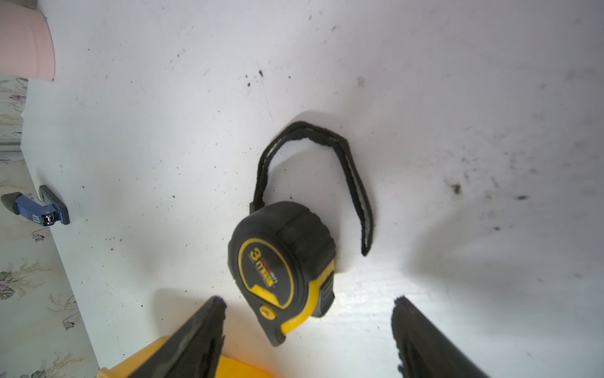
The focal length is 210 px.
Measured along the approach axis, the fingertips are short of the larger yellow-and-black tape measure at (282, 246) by 0.017 metres.
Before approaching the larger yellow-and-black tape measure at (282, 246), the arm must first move 0.011 metres left and 0.019 metres up.
